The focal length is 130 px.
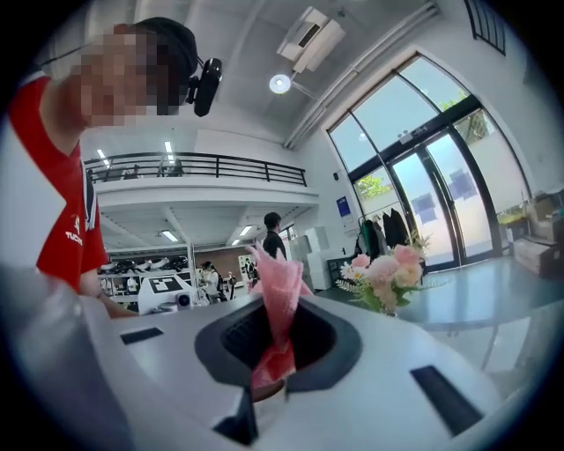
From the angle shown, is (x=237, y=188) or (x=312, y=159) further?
(x=312, y=159)

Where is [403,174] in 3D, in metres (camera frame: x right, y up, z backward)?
(2.380, 1.038, -2.032)

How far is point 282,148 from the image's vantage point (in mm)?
4159

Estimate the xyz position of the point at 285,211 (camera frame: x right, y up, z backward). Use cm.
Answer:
(7.7, 51.4, -456.2)

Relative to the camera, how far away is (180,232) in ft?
11.90

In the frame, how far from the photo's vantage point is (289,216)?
4818 millimetres

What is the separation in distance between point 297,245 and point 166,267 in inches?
133.35

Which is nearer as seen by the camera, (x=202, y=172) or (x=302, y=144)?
(x=202, y=172)

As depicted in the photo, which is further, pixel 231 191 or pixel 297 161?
pixel 297 161

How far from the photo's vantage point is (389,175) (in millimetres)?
2228

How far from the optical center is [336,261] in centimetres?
311.9

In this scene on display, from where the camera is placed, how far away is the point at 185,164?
8.953ft

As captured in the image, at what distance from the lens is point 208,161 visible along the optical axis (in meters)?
2.73

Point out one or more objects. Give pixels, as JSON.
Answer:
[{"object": "cloth", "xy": [278, 313]}]

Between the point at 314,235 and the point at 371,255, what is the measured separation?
5.405ft

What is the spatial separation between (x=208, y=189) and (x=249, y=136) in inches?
101.79

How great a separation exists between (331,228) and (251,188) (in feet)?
7.29

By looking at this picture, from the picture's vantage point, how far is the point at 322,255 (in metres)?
3.30
